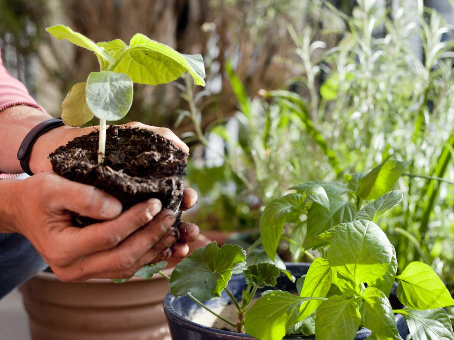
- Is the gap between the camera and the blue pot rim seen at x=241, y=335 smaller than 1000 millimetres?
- yes
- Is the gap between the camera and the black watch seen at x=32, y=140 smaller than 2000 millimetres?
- yes
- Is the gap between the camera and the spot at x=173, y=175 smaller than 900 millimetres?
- yes
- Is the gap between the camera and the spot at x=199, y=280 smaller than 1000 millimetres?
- yes
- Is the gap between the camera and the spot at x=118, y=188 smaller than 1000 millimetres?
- yes
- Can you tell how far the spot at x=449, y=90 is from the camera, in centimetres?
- 87 centimetres
